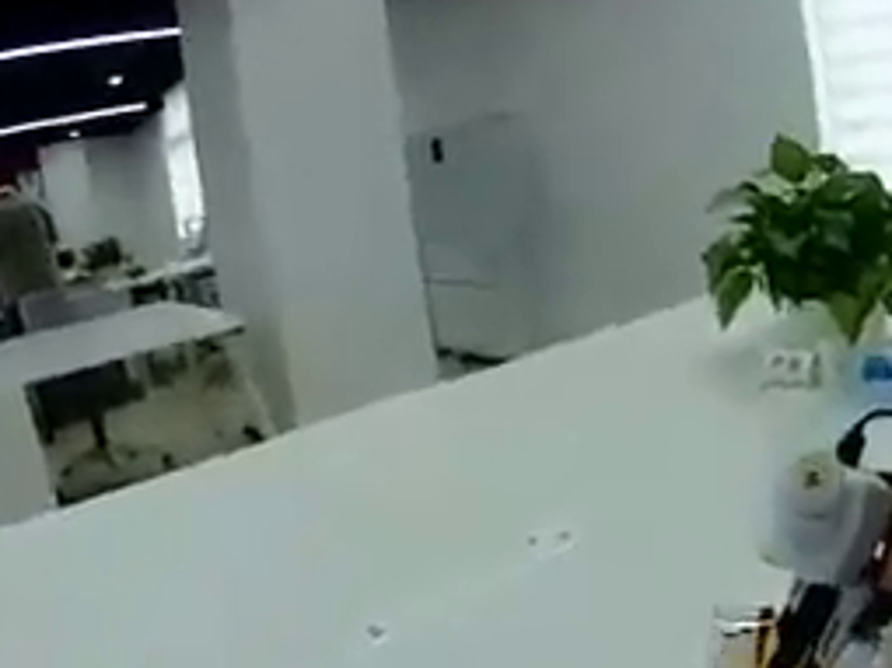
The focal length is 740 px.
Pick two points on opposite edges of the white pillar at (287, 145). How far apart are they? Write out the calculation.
Real size ≈ 81.5 cm
Edges: (201, 157), (399, 131)
Size in pixels = √((399 - 201)² + (157 - 131)²) = 200 px
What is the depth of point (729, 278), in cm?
114.0
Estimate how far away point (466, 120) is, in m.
3.577
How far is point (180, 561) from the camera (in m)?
0.785
